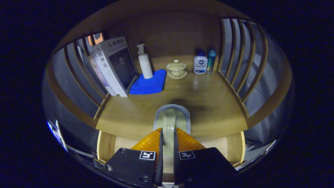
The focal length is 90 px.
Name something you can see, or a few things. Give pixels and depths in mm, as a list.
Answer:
- white pump bottle (145,63): 333 mm
- saucer (178,78): 345 mm
- slim blue bottle (210,60): 320 mm
- blue cloth (150,84): 329 mm
- wooden countertop (209,96): 269 mm

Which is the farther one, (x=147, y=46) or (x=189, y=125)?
(x=147, y=46)

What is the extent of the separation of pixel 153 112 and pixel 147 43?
12.43 inches

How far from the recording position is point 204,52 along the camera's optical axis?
12.09 inches

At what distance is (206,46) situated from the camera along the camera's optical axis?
0.284 meters

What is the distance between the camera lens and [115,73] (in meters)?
0.250

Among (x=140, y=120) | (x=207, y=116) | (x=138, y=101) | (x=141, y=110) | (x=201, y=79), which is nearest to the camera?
(x=207, y=116)

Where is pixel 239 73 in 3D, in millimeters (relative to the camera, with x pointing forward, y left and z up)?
(199, -249, 83)

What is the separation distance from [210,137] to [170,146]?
0.126 metres

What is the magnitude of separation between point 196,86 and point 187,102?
100 mm

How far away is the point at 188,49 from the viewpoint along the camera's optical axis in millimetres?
310

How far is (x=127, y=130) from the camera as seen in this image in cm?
21.1

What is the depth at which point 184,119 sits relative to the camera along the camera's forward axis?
15.1 centimetres

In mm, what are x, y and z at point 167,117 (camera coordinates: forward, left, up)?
(140, -1, -46)

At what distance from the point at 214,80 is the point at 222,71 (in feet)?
0.254

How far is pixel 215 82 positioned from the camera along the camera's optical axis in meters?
0.320

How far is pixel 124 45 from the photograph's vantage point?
0.276m

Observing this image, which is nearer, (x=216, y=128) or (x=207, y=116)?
(x=216, y=128)
